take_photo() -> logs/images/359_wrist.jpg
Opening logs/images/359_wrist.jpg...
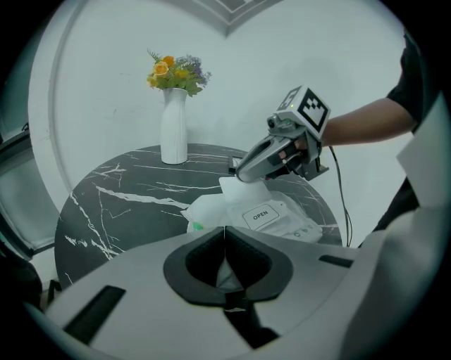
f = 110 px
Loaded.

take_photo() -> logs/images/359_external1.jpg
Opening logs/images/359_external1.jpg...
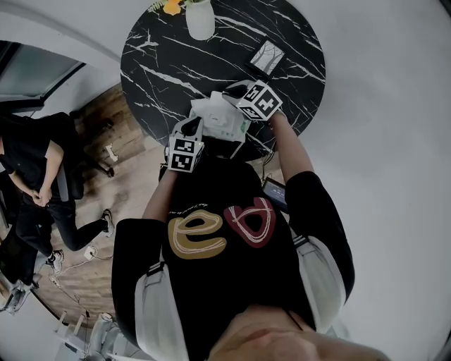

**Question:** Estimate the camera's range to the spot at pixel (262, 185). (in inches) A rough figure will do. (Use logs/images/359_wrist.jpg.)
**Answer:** 7 inches

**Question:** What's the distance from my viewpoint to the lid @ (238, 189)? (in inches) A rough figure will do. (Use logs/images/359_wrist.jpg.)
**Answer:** 7 inches

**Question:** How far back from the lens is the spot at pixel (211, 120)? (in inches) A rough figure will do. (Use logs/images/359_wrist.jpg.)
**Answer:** 29 inches

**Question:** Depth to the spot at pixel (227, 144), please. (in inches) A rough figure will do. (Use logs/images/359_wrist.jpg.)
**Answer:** 30 inches

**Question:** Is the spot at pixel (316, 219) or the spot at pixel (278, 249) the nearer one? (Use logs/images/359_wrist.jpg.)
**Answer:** the spot at pixel (278, 249)

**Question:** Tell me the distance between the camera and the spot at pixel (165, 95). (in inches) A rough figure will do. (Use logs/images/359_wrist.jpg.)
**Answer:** 10 inches

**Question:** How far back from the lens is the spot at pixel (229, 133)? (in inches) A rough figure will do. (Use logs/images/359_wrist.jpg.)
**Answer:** 28 inches

